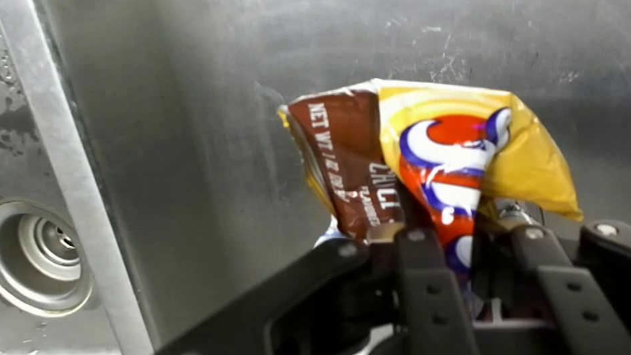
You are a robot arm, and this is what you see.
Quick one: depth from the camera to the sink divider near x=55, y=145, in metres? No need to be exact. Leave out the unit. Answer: 0.25
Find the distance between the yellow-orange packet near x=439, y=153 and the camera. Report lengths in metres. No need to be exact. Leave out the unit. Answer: 0.14
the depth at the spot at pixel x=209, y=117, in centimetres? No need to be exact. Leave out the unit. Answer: 36
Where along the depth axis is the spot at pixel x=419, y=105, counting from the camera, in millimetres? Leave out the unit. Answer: 141
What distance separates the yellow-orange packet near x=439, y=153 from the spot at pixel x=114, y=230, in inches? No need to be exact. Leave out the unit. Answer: 8
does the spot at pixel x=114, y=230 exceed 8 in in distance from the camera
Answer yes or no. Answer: yes
